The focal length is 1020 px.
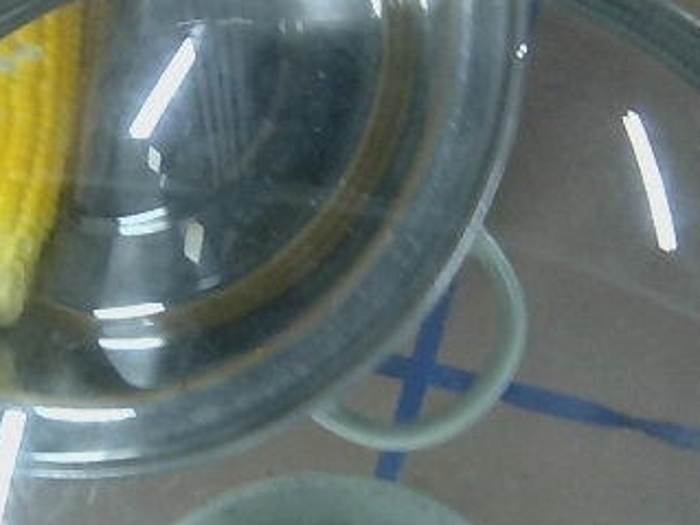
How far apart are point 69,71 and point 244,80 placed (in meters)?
0.052

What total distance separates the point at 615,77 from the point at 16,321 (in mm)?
244

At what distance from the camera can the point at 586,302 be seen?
423 millimetres

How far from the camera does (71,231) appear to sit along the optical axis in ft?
1.005

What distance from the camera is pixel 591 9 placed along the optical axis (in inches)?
7.47

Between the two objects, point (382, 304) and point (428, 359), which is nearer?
point (382, 304)

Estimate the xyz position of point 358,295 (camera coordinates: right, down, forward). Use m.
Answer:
(0.002, 0.010, 0.298)

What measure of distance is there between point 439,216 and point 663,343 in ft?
0.583

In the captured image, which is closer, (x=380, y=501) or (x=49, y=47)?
(x=380, y=501)

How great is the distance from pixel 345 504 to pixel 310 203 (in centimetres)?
16.0

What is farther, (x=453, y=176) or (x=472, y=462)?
(x=472, y=462)

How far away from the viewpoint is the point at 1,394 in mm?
282

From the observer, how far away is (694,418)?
43.7cm

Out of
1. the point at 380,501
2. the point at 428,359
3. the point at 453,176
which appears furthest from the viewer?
the point at 428,359

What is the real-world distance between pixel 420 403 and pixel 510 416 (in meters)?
0.038

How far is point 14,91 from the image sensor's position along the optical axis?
29.3cm

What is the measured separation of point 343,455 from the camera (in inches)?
16.71

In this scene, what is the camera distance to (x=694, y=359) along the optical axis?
431mm

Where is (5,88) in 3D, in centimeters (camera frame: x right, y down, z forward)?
(-10.0, -5.0, 29.2)

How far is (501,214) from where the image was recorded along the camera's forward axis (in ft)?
1.352

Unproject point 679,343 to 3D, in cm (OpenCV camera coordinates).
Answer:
(13.3, 3.4, 42.9)

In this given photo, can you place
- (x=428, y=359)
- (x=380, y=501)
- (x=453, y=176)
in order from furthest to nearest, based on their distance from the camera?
(x=428, y=359) > (x=453, y=176) > (x=380, y=501)

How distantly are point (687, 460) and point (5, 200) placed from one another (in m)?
0.299
